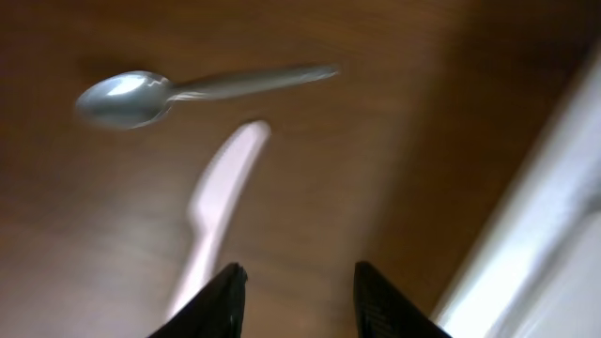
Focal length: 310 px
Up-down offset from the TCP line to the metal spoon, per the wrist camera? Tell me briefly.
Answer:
Estimate: 3.2 centimeters up.
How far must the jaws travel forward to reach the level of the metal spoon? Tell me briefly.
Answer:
Roughly 10.3 centimeters.
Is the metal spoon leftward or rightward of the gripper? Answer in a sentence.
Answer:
It's left for the metal spoon.
